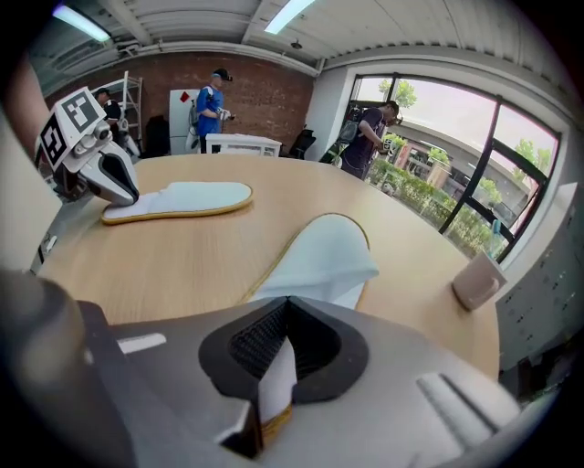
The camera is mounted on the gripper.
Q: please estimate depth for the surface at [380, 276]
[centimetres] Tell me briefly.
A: From the lens, the surface at [380, 276] is about 16.1 centimetres away.
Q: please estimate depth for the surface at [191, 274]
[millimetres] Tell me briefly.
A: The surface at [191, 274] lies at roughly 113 millimetres from the camera.
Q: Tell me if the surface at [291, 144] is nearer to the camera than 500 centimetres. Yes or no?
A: Yes.
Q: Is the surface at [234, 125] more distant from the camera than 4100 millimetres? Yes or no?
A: No.
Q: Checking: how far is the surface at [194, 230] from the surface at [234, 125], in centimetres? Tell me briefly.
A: Taking depth into account, the surface at [194, 230] and the surface at [234, 125] are 342.3 centimetres apart.
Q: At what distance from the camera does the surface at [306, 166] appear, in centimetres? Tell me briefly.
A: Along the camera's viewing axis, the surface at [306, 166] is 59.0 centimetres out.
